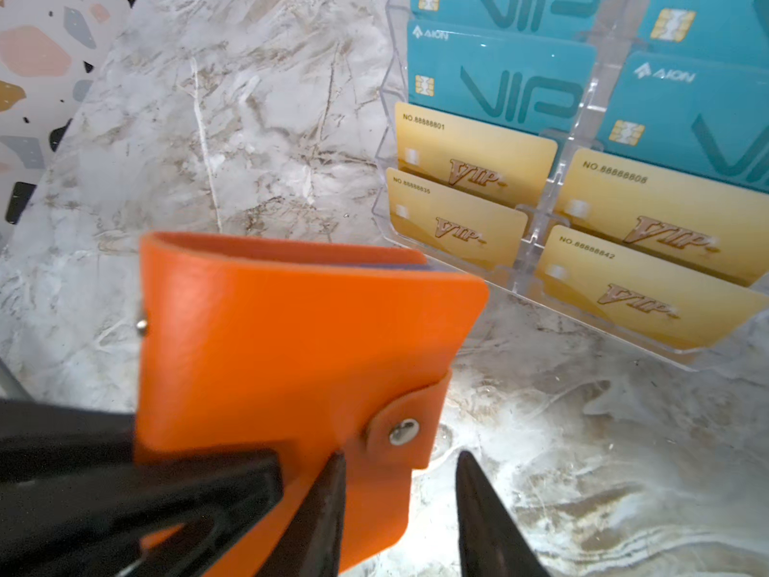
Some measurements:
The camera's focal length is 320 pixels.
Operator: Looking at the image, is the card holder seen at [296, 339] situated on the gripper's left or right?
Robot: left
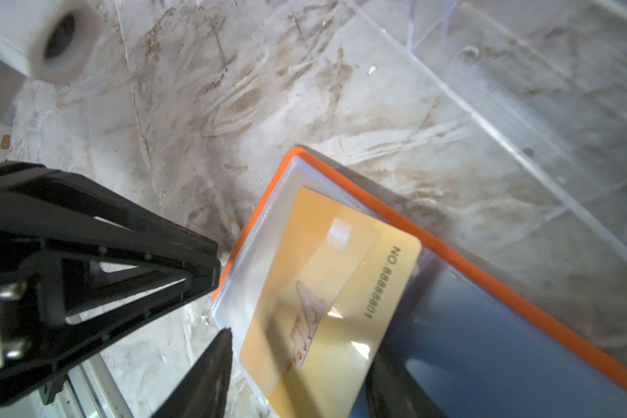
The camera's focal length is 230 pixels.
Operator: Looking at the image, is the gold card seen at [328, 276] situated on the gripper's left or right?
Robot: right
